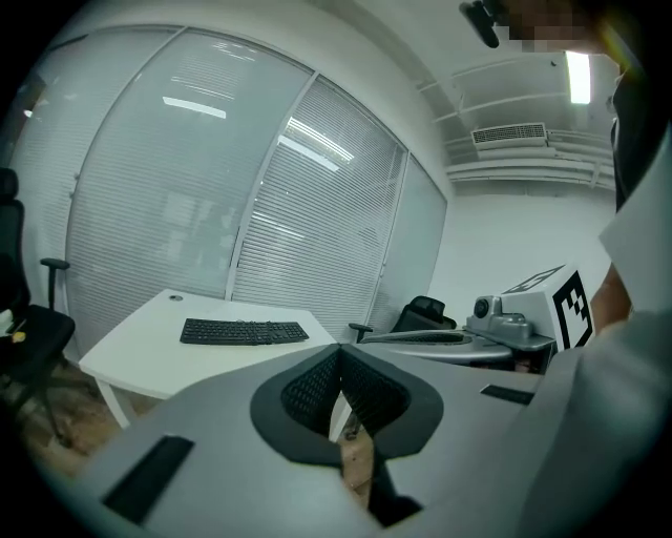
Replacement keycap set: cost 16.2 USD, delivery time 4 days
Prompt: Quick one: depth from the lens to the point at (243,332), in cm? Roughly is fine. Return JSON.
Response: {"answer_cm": 45}

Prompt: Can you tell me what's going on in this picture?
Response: A wide-angle view shows an office-like room with a black keyboard on a white desk, dark chairs, glass partitions with blinds, and part of a person on the right, with grey equipment in the foreground.

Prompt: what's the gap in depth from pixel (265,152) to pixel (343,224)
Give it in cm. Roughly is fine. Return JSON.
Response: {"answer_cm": 34}

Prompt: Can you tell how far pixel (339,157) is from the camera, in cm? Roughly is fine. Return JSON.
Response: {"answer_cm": 90}

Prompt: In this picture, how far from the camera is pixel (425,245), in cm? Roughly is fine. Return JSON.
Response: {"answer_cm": 162}

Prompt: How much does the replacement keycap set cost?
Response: The replacement keycap set costs 16.2 USD.

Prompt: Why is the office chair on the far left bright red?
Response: The chair on the far left is actually black, not red.

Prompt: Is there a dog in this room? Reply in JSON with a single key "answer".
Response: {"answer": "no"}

